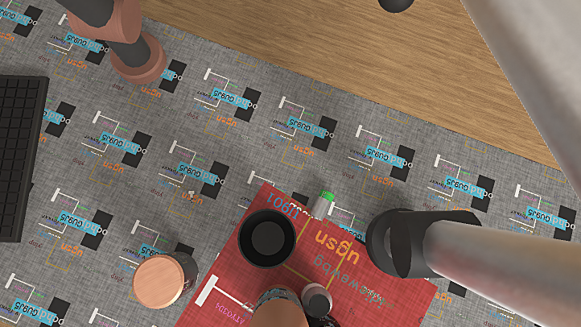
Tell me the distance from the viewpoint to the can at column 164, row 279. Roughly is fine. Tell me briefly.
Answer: About 0.53 metres.
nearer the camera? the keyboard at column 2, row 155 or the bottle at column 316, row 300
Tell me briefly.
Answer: the bottle
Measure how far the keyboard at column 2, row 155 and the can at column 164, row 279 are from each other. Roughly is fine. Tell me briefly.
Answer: That's roughly 0.39 metres.
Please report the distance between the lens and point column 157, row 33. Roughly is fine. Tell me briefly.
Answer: The camera is 0.72 metres from point column 157, row 33.
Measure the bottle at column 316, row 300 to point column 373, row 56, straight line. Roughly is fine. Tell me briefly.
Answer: Just about 1.16 metres.
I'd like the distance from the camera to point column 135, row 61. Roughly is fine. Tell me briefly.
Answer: 0.65 metres from the camera.
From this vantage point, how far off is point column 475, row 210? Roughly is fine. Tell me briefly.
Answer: Looks like 0.68 metres.
